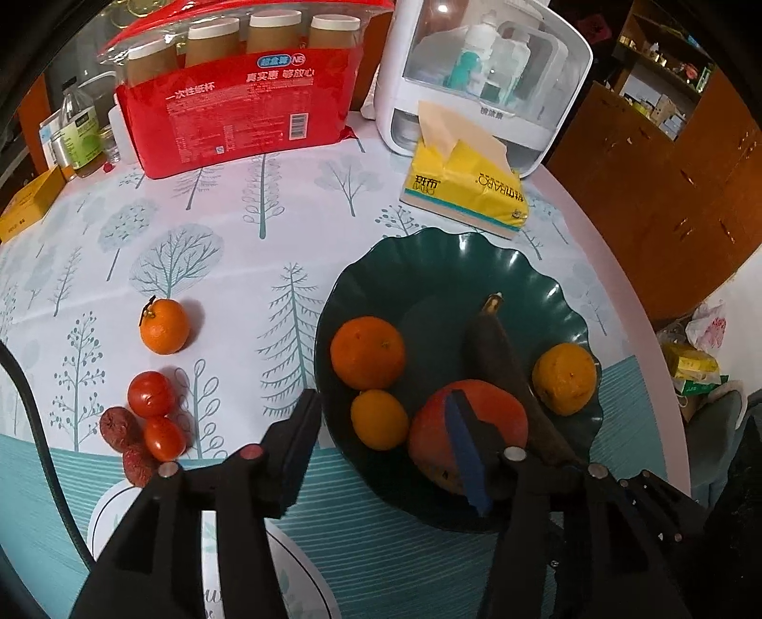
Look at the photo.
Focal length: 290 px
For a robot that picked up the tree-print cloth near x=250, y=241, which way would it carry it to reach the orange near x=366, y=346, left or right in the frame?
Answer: right
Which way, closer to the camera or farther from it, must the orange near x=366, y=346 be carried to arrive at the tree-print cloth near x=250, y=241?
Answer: farther
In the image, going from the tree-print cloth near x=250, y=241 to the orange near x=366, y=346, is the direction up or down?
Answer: down
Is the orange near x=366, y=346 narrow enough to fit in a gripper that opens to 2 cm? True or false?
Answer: false
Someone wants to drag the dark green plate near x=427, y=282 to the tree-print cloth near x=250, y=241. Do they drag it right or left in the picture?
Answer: left
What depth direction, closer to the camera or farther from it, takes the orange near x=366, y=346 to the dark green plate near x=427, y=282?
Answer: farther
